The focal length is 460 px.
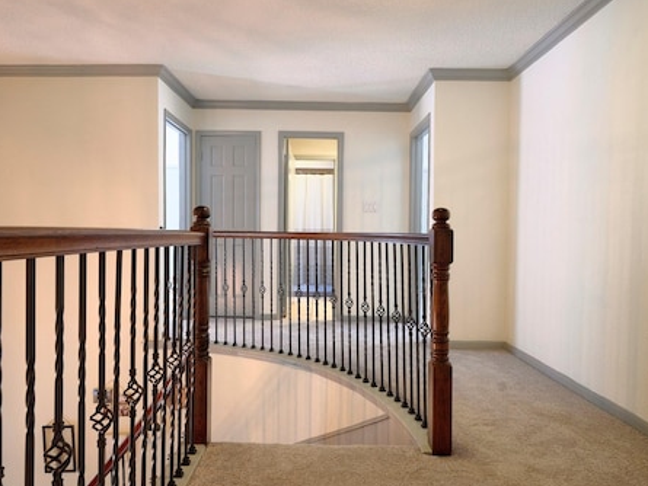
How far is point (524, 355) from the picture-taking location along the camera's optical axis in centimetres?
394

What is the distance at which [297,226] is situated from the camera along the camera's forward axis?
9.23 metres

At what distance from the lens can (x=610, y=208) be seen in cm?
280

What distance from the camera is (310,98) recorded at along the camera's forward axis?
5192mm

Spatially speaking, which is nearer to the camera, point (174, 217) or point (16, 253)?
point (16, 253)

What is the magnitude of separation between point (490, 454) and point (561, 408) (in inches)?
35.5

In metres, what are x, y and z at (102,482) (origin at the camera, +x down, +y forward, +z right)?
(0.67, 1.32, -0.63)

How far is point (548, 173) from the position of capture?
354 centimetres

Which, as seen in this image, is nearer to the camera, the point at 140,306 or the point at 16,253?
the point at 16,253

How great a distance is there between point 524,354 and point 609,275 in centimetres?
135

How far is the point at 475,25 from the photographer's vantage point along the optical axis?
10.8ft

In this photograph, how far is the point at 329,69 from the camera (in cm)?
422

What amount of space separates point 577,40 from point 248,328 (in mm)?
4005

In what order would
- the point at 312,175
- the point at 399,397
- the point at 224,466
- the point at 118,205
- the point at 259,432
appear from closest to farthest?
the point at 224,466, the point at 399,397, the point at 118,205, the point at 259,432, the point at 312,175

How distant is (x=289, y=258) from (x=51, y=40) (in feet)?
10.0

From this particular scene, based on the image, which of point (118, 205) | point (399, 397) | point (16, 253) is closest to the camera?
point (16, 253)

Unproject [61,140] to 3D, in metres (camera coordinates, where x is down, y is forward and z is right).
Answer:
(-0.99, 4.27, -2.51)

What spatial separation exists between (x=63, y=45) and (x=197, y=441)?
3.36 meters

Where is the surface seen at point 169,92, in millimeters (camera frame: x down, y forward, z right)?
(-1539, 4534, -1573)

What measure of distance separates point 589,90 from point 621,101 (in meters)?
0.36

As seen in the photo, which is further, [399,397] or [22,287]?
[22,287]

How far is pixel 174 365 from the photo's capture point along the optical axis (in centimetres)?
194

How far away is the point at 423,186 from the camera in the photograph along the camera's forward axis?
521 cm
